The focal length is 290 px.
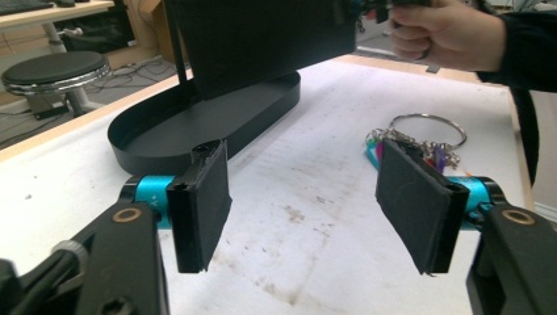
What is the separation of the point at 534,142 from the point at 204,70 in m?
0.40

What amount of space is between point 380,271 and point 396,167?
135 millimetres

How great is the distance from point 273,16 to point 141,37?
2.44 metres

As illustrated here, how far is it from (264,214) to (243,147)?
10.6cm

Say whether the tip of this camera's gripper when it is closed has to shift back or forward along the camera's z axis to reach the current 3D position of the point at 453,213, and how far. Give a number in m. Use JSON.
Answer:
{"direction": "back", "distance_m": 0.040}

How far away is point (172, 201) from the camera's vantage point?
0.238 feet

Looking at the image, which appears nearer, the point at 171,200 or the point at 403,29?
the point at 171,200

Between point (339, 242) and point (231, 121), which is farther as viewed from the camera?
point (231, 121)

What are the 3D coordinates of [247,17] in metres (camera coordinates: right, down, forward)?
(-0.027, -0.128, 0.262)

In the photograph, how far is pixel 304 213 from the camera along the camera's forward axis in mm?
251

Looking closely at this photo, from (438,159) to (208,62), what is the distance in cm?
24.6

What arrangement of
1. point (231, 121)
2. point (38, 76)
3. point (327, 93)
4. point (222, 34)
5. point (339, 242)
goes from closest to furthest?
point (339, 242) → point (222, 34) → point (231, 121) → point (327, 93) → point (38, 76)

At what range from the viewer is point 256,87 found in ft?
1.58

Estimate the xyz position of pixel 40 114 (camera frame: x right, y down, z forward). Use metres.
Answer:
(-1.390, -0.244, 1.653)

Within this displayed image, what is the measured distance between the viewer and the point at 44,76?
33.99 inches

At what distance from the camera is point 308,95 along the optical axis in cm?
45.8

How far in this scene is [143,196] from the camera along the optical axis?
81mm

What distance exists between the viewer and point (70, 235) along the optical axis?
23.4 centimetres

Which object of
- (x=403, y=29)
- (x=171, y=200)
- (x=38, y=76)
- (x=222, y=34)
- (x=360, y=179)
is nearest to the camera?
(x=171, y=200)

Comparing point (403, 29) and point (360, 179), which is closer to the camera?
point (360, 179)

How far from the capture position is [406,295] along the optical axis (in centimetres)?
18.9

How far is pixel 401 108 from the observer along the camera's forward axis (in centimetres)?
41.4

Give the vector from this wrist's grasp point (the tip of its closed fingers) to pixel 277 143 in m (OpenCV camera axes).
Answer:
(-0.010, -0.022, 0.229)

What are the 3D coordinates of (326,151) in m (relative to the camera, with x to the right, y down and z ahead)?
(0.057, -0.006, 0.326)

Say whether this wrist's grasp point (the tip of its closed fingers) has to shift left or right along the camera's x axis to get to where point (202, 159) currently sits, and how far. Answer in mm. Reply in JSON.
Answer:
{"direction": "left", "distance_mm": 34}

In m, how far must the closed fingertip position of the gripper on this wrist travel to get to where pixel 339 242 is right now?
0.13

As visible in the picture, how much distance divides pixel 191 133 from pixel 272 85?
178 millimetres
